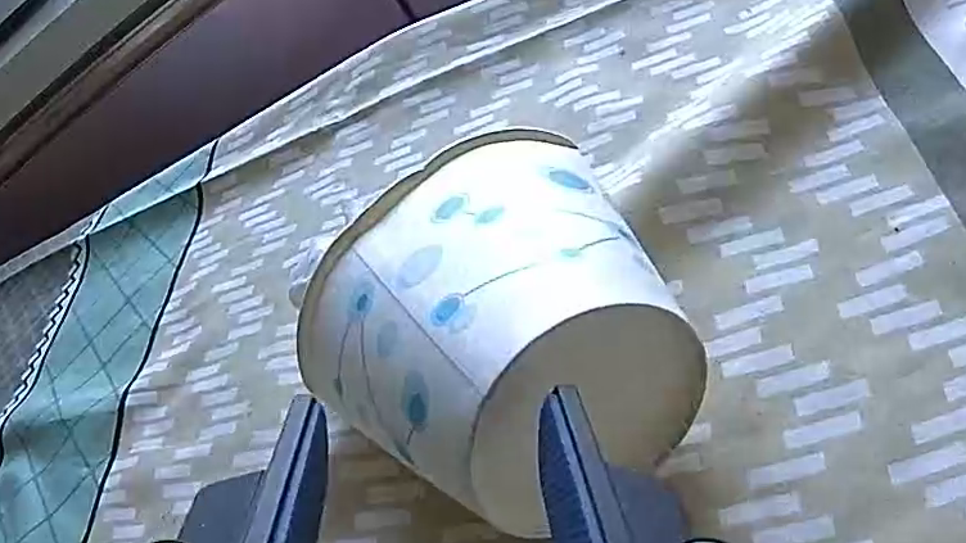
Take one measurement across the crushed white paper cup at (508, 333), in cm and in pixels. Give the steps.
Actual size ≈ 6.7 cm
Endpoints: (361, 430), (640, 247)
Size in the image = √((640 − 361)² + (430 − 247)²) = 334 px
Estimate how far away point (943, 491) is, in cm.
11.6
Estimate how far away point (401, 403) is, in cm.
14.6
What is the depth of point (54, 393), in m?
0.309
